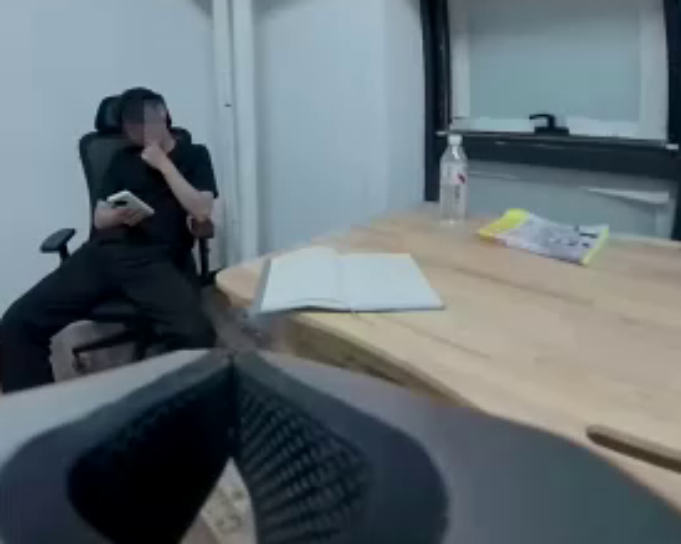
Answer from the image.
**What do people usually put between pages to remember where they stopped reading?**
A bookmark

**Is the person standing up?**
No, the person is sitting in a chair.

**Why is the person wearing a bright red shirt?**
The person's shirt is actually black, not red.

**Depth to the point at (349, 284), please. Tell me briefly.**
About 0.70 m.

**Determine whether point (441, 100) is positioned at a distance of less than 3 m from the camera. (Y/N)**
Y

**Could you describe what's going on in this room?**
A person dressed in dark clothes sits in an office chair against a pale wall, holding a device in one hand and resting the other near their mouth. Beside them is a wooden table with an open book, a clear plastic bottle and a yellow-edged magazine or packet on it. A dark-framed window is behind the table, and part of a dark gripper fills the bottom of the view.

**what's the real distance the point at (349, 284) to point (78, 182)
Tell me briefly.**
1.56 m

